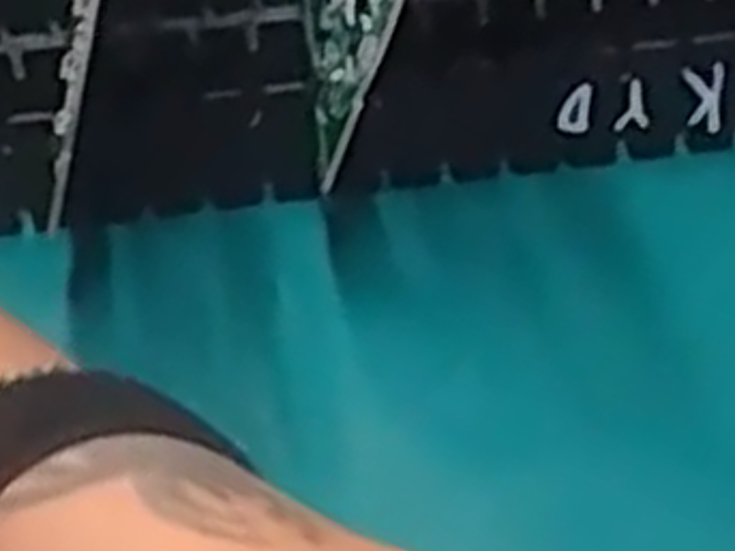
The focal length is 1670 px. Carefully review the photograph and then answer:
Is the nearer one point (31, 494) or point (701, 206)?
point (31, 494)

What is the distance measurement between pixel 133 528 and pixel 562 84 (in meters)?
0.229

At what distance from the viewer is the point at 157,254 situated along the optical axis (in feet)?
1.377

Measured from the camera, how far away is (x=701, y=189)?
0.418 metres

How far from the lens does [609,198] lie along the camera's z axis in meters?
0.413

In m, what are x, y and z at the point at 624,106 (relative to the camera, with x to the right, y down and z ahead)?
(0.064, -0.042, 0.415)

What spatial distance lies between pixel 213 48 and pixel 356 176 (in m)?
0.054

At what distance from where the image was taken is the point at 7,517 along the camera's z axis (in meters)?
0.218

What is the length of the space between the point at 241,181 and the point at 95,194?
0.123ft

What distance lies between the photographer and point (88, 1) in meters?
0.347

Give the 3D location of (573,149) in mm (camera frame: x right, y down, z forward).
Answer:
(52, -32, 423)

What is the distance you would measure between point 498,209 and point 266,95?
64 millimetres

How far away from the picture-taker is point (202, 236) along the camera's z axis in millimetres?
422

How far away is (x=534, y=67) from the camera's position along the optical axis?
411mm

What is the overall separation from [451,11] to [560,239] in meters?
0.076

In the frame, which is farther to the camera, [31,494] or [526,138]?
[526,138]

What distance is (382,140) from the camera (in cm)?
42.0

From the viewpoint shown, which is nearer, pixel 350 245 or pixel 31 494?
pixel 31 494

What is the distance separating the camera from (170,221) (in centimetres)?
42.4

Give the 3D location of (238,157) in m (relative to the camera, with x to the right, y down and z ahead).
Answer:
(-0.032, -0.030, 0.419)

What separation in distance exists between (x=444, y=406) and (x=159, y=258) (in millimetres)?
82
